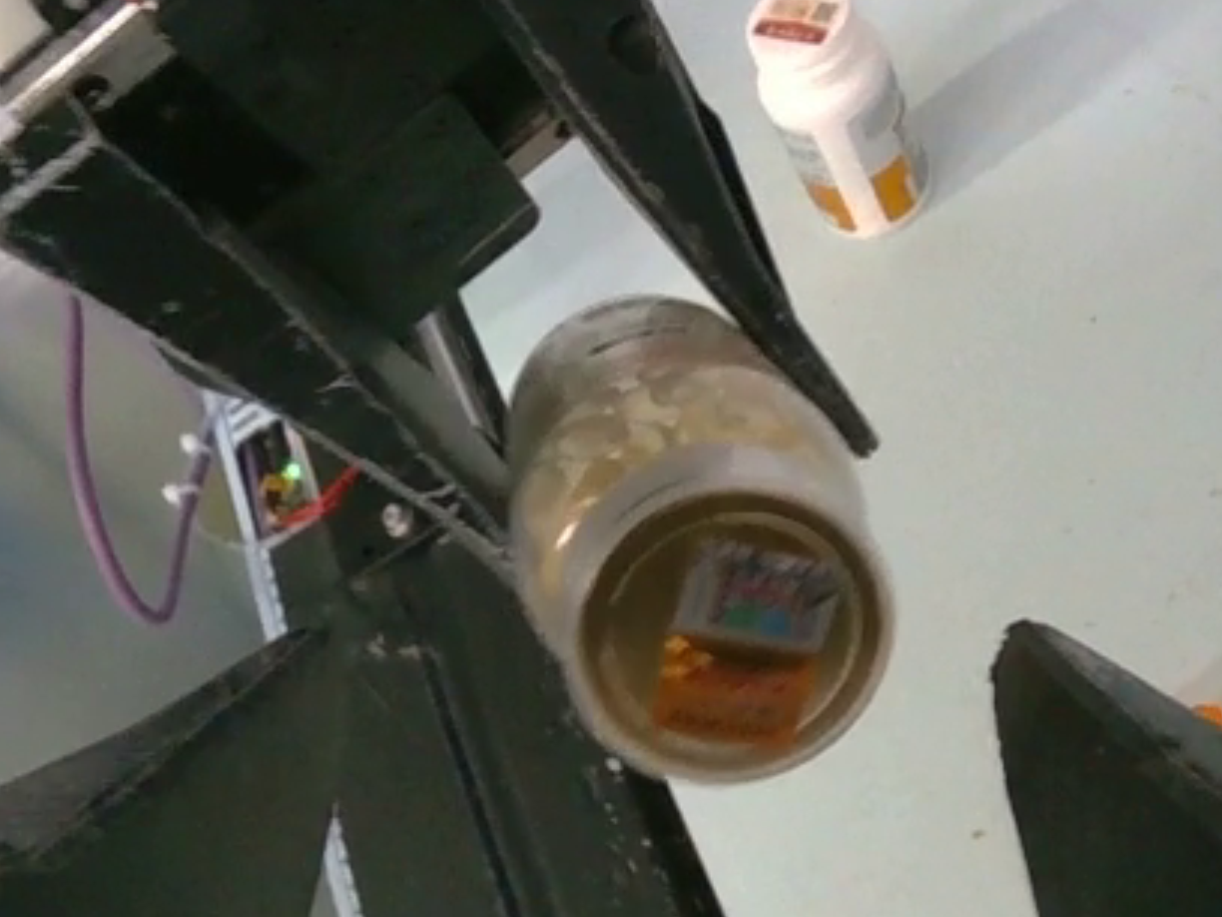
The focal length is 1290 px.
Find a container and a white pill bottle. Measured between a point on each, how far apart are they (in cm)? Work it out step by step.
Container: at (696, 552), depth: about 14.6 cm
White pill bottle: at (828, 85), depth: about 46.3 cm
Difference in the image plane: about 16.3 cm
Depth difference = 46.3 - 14.6 = 31.7 cm
Straight-line distance = sqrt(difference in the image plane^2 + depth difference^2) = sqrt(16.3^2 + 31.7^2) = 35.6 cm
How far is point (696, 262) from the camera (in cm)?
20.7
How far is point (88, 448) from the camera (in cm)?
68.0
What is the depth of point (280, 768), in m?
0.122
